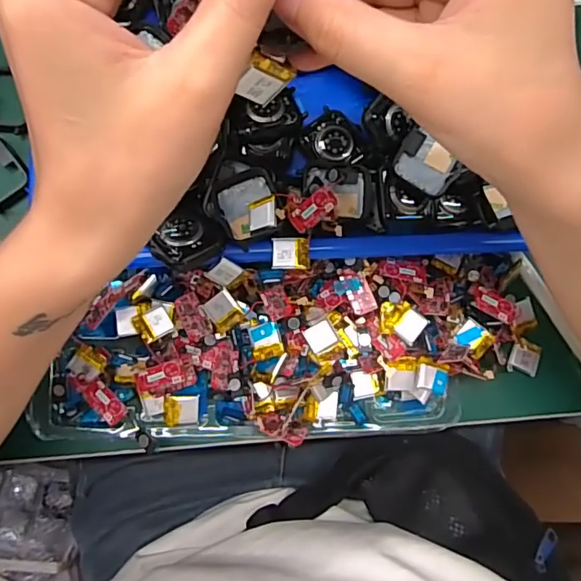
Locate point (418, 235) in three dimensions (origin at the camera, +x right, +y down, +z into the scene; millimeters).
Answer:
(81, -35, 337)

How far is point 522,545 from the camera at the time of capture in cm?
41.7

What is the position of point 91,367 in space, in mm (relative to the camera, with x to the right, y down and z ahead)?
(-122, 47, 326)

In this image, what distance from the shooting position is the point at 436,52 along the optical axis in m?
0.16

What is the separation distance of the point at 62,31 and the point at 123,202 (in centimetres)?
4.8

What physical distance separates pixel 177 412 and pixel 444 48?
0.25 meters

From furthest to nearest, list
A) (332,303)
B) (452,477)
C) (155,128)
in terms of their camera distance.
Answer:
(452,477) > (332,303) > (155,128)

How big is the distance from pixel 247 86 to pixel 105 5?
2.45 inches

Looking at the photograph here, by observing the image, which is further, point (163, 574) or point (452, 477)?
point (452, 477)

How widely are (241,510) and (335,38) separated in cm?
41.0

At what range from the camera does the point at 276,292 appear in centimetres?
31.6

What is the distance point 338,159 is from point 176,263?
0.407 ft

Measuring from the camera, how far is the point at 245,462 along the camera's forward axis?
523 millimetres

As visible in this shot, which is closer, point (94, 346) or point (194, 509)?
point (94, 346)

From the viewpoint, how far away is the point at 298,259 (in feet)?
0.99

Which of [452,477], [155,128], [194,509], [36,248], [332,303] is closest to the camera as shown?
[155,128]

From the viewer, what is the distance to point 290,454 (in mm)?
533

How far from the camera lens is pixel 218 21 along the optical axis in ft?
0.48

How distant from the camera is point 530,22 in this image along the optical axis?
15.7 cm

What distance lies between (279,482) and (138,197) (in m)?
0.39

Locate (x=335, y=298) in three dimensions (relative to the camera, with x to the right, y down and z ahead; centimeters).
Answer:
(2.8, 0.5, 32.5)

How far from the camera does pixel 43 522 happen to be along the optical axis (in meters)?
0.81

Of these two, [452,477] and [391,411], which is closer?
[391,411]
